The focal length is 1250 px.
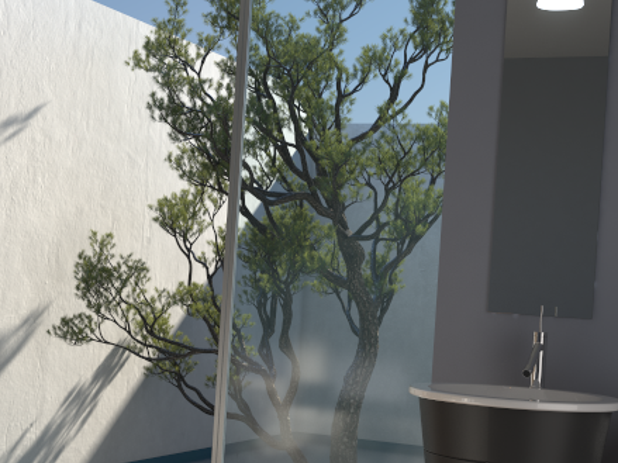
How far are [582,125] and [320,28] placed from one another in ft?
3.63

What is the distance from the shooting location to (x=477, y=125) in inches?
171

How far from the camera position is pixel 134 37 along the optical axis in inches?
331

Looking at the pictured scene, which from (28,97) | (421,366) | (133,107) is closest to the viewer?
(421,366)

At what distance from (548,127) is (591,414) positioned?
1.09 m

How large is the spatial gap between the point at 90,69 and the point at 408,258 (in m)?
4.00

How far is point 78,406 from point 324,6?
4048 millimetres

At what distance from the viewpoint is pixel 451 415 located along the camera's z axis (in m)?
3.60

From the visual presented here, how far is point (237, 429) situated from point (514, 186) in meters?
1.43

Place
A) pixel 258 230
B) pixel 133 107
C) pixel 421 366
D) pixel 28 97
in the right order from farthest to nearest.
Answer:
pixel 133 107 → pixel 28 97 → pixel 258 230 → pixel 421 366

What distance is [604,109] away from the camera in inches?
163

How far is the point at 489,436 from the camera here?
3.54 meters

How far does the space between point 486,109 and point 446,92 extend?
231 millimetres

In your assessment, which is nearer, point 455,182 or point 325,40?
point 455,182

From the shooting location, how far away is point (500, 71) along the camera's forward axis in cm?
431

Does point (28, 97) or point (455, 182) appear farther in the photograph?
point (28, 97)

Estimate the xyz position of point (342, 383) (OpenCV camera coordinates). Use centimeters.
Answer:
(12, 56, 459)

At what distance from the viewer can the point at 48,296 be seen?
759cm

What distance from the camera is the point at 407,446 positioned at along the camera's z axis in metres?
4.47

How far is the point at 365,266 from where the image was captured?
4587mm

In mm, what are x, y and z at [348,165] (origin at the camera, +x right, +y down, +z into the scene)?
(146, -244, 4643)

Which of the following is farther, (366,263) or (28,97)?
(28,97)

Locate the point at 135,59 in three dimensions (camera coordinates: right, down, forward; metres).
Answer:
(-1.10, -1.09, 7.98)
